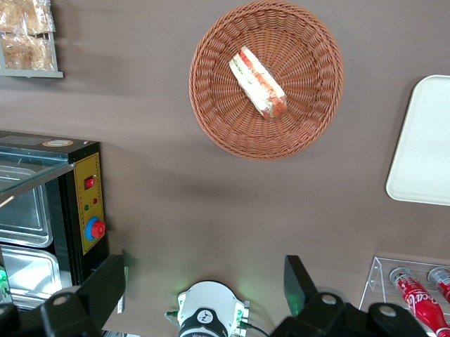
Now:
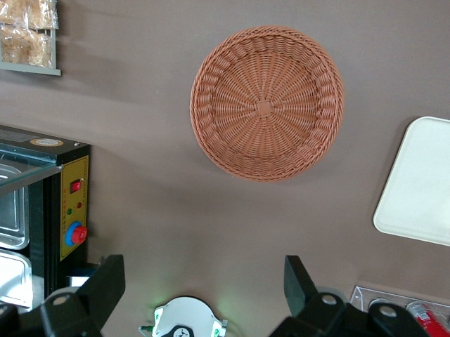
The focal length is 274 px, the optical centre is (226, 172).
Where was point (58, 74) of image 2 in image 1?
[61, 76]
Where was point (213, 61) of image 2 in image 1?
[207, 44]
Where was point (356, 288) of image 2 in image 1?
[375, 258]
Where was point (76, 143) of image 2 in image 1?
[85, 141]
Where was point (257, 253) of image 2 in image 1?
[272, 232]
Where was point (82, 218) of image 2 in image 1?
[99, 213]
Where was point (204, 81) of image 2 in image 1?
[201, 66]
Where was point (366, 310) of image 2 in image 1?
[387, 280]
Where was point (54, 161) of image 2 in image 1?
[66, 159]
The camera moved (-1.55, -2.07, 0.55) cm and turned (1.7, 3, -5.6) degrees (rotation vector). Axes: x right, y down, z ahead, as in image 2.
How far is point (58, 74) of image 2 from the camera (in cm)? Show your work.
Same point in image 1: (61, 76)
Lens distortion: small
Corrected for the turn = (61, 76) rotated by (-1.7, -3, 5.6) degrees = (53, 65)
Shift in y = 65 - 74 = -9 px, too small to triangulate
Depth by eye ~ 58.6 cm
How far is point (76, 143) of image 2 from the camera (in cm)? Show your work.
Same point in image 1: (85, 141)
Lens distortion: small
Corrected for the turn = (85, 141) rotated by (-1.7, -3, 5.6) degrees = (70, 134)
Shift in y = 134 - 143 = -9 px, too small to triangulate
Depth by eye ~ 62.0 cm
